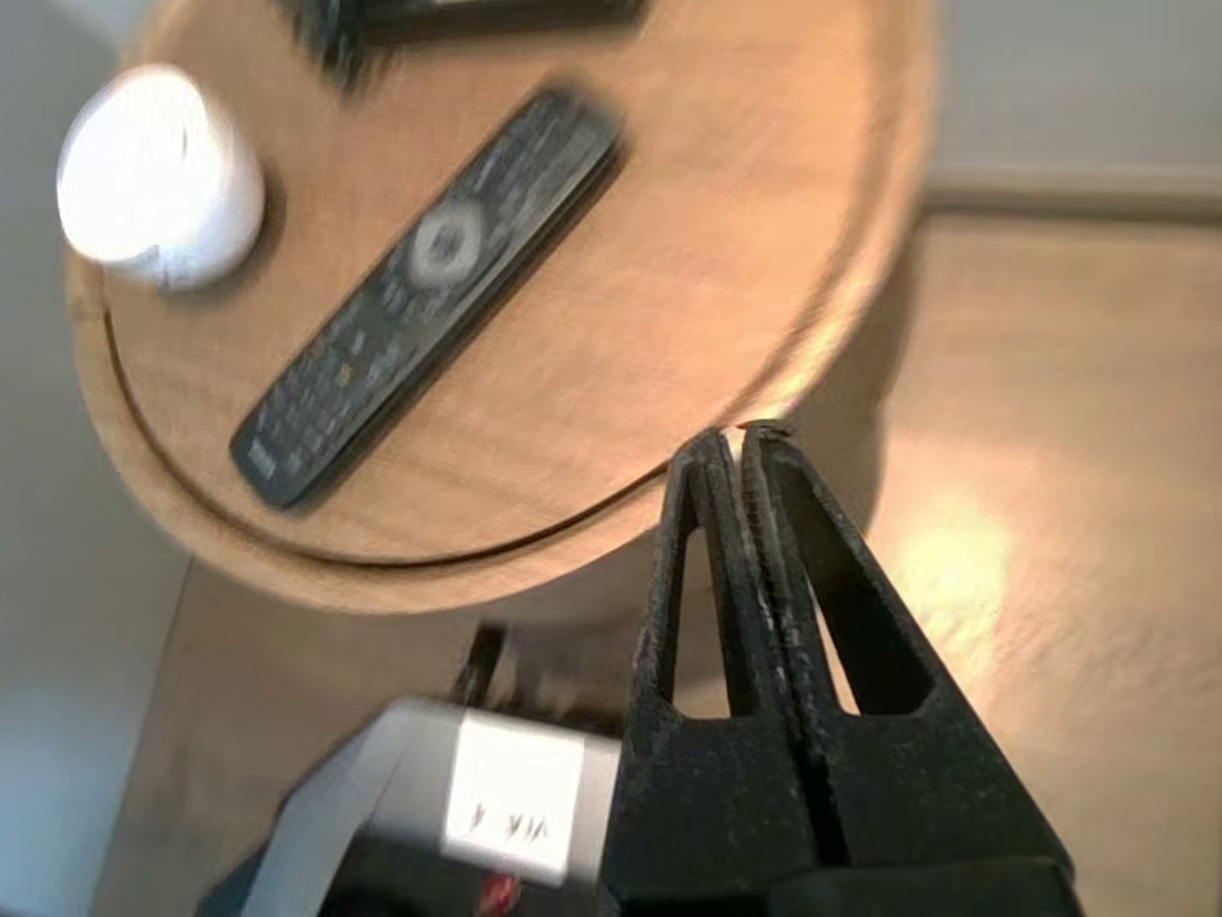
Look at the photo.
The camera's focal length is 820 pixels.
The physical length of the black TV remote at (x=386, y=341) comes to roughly 21.9 centimeters.
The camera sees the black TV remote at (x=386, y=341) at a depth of 34.9 centimeters.
